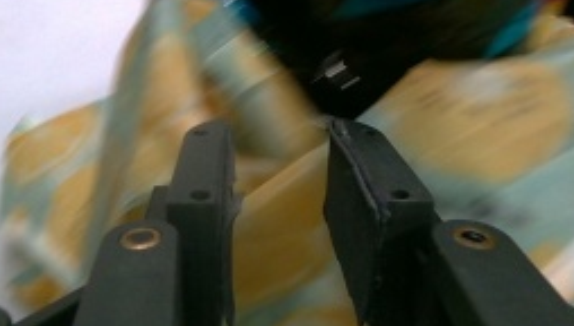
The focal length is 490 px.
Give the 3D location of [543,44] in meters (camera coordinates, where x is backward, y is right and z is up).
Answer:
(-0.141, 0.070, 0.033)

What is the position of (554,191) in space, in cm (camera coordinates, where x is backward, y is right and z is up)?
(-12.1, 6.1, -0.6)

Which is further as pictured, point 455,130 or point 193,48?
point 193,48

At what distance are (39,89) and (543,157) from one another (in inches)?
11.76

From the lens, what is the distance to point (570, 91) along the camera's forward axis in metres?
0.13

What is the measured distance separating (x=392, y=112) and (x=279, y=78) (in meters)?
0.04

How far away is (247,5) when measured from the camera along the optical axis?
0.15 meters

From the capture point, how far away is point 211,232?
7.4 centimetres

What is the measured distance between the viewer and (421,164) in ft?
0.35

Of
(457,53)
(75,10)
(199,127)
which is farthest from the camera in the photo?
(75,10)

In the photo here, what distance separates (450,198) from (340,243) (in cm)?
2.9

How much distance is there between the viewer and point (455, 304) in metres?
0.06

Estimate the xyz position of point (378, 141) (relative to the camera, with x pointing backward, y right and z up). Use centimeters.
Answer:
(-9.4, 1.7, 0.4)

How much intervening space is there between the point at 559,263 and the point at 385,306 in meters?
0.04

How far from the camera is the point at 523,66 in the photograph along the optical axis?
13.2 cm

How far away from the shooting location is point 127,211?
0.11m

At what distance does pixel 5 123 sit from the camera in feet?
0.91

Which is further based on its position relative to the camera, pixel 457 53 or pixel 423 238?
pixel 457 53

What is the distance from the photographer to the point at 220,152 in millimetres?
90

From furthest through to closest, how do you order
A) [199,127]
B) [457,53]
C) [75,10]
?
[75,10], [457,53], [199,127]

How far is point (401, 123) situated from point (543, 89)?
0.05 m

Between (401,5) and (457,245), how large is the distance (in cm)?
7.1

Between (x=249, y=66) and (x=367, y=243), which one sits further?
(x=249, y=66)
